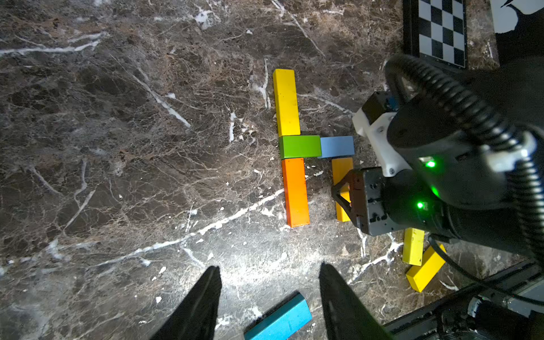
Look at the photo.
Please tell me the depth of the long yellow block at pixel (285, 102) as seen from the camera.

27.2cm

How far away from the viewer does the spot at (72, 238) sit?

20.0cm

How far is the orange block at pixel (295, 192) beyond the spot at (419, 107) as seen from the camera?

14.4cm

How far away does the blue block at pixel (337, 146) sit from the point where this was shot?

29.3cm

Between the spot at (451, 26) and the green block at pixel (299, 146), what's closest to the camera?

The green block at pixel (299, 146)

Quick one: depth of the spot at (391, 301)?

32.4cm

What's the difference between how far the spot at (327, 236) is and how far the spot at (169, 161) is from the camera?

6.1cm

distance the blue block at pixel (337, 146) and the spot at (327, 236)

13.1cm

